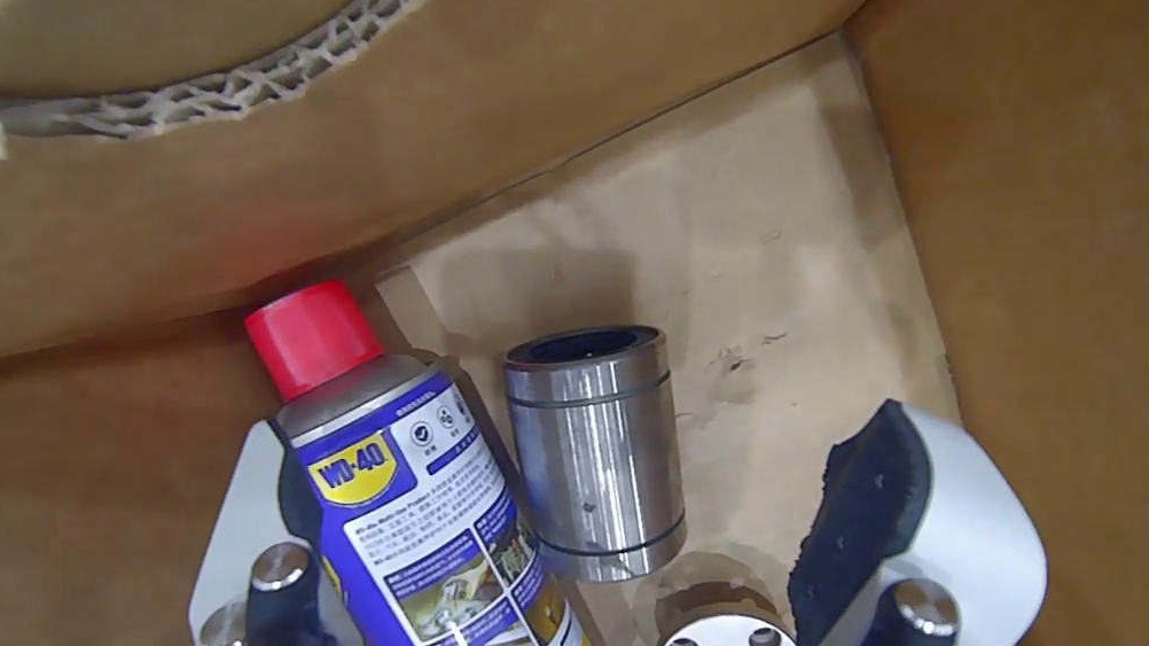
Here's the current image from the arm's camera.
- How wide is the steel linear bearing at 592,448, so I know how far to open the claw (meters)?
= 0.048
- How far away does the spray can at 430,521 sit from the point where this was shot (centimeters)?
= 15.5
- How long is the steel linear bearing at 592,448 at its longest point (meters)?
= 0.080
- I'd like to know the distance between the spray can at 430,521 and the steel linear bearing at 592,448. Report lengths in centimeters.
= 5.0
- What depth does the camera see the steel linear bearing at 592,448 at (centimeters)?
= 15.2
